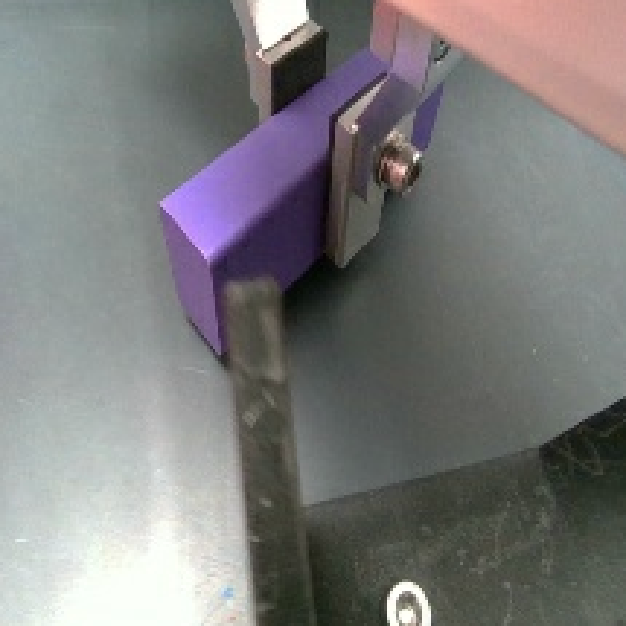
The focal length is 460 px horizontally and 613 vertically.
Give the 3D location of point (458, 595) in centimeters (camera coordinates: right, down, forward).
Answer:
(3.3, 4.8, 10.5)

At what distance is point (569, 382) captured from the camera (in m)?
0.140

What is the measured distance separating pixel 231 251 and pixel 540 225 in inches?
4.71

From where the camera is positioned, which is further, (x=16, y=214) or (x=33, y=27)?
(x=33, y=27)

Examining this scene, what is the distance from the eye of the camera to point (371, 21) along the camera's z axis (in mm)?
220

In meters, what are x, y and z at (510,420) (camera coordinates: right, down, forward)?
(0.056, 0.023, 0.133)

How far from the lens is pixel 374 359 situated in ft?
0.454

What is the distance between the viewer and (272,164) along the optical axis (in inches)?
4.67

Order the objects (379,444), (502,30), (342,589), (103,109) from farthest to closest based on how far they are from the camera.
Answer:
1. (103,109)
2. (379,444)
3. (342,589)
4. (502,30)

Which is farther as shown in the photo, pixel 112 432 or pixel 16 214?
pixel 16 214

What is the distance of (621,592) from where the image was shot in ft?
0.344

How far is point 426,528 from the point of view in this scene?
0.111 meters

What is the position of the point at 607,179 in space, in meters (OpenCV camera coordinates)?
(0.115, -0.040, 0.183)

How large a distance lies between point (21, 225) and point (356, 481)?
128 mm

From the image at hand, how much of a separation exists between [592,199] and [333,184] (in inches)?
4.48

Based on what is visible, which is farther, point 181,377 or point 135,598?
point 181,377

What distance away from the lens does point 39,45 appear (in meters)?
0.196

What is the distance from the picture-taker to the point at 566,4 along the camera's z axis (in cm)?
5.0

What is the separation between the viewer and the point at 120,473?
117mm

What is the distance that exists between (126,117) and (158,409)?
10.0 cm

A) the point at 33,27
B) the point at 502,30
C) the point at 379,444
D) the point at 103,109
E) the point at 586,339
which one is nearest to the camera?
the point at 502,30

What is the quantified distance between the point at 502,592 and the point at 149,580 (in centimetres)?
8.2

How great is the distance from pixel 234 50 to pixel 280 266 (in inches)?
4.46
